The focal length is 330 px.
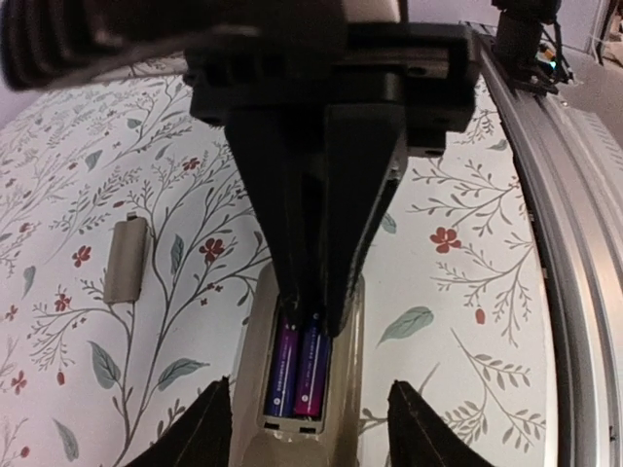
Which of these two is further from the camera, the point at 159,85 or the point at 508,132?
the point at 159,85

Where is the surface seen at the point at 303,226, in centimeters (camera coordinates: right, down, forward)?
(-0.2, -0.1, 10.9)

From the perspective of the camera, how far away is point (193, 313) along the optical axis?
15.6 centimetres

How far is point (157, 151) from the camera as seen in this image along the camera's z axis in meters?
0.26

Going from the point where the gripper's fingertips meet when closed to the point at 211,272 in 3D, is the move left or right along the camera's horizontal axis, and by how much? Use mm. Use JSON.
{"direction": "left", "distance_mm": 52}

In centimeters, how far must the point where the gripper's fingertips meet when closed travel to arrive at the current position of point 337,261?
4.4

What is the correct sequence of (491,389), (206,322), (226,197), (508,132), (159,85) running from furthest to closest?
(159,85)
(508,132)
(226,197)
(206,322)
(491,389)

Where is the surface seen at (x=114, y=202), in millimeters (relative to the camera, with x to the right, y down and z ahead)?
(-144, -19, 217)

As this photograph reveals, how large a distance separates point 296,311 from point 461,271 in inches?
3.85

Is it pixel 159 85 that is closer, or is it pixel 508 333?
pixel 508 333

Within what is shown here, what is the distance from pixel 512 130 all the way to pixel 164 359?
314mm

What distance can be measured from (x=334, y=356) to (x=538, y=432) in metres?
0.10

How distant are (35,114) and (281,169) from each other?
53.8 cm

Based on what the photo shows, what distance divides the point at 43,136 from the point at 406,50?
436mm

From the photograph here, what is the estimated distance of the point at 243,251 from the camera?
0.18 m

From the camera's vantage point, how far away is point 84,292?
16.7 centimetres

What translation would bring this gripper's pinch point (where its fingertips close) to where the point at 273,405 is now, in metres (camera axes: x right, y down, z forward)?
(-0.013, 0.011, 0.013)

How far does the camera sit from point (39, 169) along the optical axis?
0.871ft

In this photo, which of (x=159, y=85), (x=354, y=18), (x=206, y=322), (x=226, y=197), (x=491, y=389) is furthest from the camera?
(x=159, y=85)

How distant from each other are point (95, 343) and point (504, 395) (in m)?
0.20

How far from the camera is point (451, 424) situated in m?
0.11

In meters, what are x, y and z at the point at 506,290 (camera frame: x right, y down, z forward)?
(0.104, 0.032, 0.152)

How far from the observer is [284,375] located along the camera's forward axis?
0.371ft

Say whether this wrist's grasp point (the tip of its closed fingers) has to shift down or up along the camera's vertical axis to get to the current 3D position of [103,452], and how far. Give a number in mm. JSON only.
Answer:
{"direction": "down", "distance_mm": 50}

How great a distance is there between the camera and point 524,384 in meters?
0.12

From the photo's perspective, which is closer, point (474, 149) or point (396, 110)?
point (396, 110)

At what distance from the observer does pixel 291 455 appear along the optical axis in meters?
0.10
